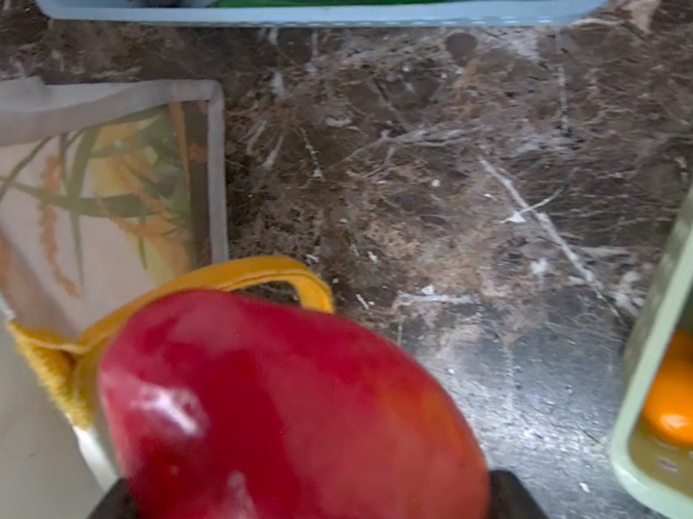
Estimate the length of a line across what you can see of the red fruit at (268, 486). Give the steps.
Physical span ≈ 5.5 cm
Endpoints: (130, 486), (487, 486)
Apparent span = 487 − 130 = 357 px
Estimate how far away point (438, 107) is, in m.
0.300
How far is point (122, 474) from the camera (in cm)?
8.6
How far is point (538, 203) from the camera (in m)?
0.283
